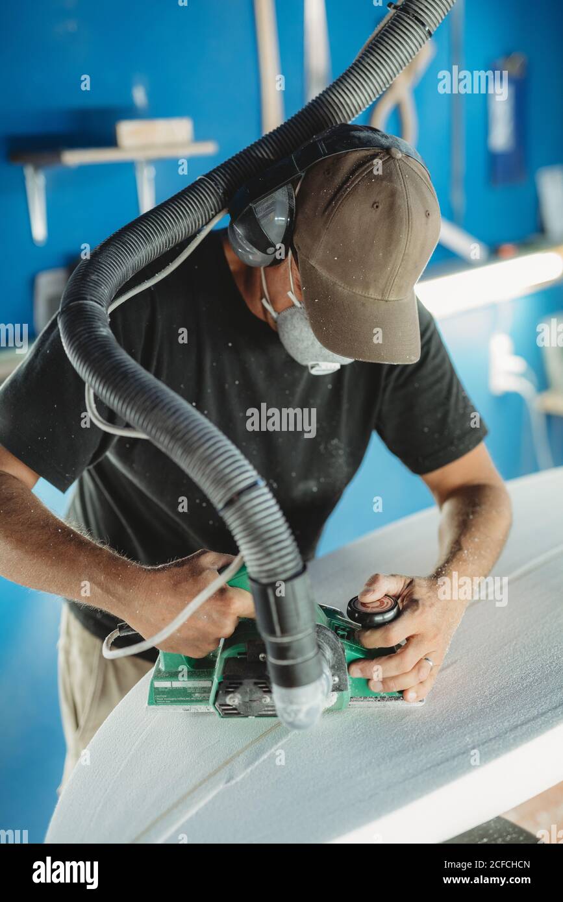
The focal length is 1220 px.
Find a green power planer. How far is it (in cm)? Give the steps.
Position in the image: (249, 670)
Endpoints: (150, 690), (397, 647)
Span in pixels = √((397 − 150)² + (690 − 647)²) = 251 px
True span ≈ 28.5 cm
Depth = focal length × true span ÷ span in pixels = 1220 × 28.5 ÷ 251 = 138.5 cm
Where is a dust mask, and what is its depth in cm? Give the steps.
Position in the image: (301, 333)
Endpoints: (260, 270), (326, 374)
Span in pixels = √((326 − 260)² + (374 − 270)²) = 123 px
True span ≈ 15.5 cm
Depth = focal length × true span ÷ span in pixels = 1220 × 15.5 ÷ 123 = 153.7 cm
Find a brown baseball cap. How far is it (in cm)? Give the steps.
Position in the image: (365, 251)
Endpoints: (365, 150), (365, 359)
Span in pixels = 359 − 150 = 209 px
True span ≈ 24.1 cm
Depth = focal length × true span ÷ span in pixels = 1220 × 24.1 ÷ 209 = 140.7 cm
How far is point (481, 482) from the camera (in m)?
1.710
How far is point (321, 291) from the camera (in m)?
1.423
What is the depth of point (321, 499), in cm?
172.9
